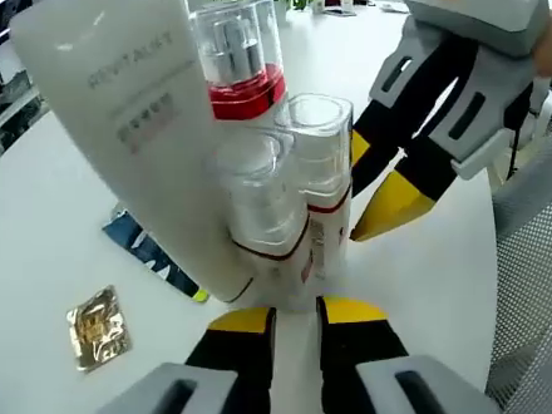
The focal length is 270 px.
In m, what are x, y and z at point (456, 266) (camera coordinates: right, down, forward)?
(0.133, 0.049, 0.162)

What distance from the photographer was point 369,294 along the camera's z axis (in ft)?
0.55

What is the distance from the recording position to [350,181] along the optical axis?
11.8 centimetres

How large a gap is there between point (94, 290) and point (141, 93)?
0.21 m

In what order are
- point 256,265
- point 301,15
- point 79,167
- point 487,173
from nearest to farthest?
1. point 256,265
2. point 487,173
3. point 79,167
4. point 301,15

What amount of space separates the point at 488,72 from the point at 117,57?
5.71 inches

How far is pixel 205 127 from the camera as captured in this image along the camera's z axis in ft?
0.29

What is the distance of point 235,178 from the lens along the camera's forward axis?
83 millimetres

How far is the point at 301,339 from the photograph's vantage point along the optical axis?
15.4 centimetres

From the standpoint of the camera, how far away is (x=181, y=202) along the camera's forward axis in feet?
0.29

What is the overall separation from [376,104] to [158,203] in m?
0.12

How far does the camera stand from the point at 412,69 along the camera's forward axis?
0.12 m

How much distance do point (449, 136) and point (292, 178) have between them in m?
0.07

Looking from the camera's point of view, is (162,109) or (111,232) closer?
(162,109)

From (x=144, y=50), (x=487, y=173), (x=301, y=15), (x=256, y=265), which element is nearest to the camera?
(x=144, y=50)

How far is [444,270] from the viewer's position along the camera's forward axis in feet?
0.54

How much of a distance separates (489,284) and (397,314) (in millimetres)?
80

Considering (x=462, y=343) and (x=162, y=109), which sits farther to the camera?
(x=462, y=343)

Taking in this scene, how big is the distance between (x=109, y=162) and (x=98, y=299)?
190 millimetres

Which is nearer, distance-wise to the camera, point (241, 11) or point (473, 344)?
point (241, 11)

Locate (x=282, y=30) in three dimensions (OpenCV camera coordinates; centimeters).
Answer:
(1.4, -54.4, 69.3)

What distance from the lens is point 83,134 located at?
2.17 inches

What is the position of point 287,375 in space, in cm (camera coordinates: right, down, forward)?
(0.5, 10.5, 13.9)
